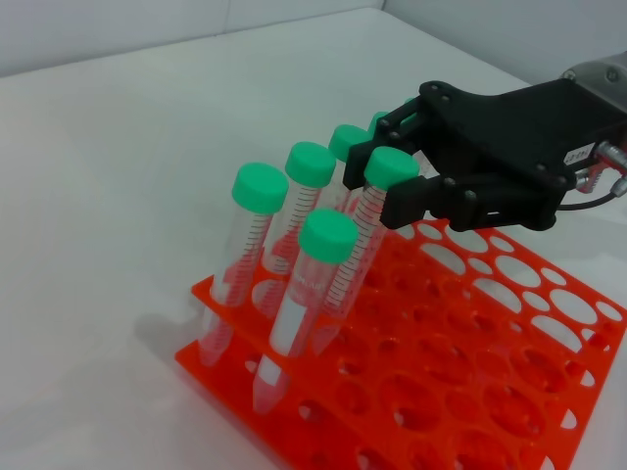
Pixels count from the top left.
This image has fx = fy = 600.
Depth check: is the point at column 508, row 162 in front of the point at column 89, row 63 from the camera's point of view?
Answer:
yep
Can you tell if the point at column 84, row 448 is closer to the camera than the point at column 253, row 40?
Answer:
yep
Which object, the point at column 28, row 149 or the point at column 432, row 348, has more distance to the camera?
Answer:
the point at column 28, row 149
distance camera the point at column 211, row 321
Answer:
about 10.5 in
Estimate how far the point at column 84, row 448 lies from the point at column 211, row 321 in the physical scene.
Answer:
about 2.8 in
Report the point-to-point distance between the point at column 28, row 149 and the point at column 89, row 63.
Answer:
about 5.7 in
